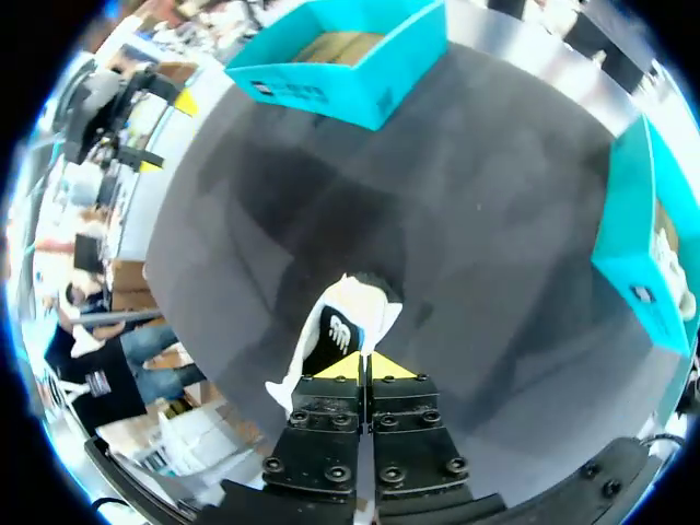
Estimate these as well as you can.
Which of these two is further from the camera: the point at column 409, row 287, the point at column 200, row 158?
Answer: The point at column 200, row 158
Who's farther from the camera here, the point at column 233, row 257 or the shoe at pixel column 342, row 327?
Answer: The point at column 233, row 257
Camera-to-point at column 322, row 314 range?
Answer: 25.6 centimeters
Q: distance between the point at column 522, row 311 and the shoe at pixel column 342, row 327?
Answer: 24.8 centimeters
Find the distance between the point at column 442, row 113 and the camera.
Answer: 30.1 centimeters
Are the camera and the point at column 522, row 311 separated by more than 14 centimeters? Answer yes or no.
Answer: Yes
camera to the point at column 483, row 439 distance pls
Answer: 27.1 centimeters
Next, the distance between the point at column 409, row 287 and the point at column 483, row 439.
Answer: 30.0 centimeters
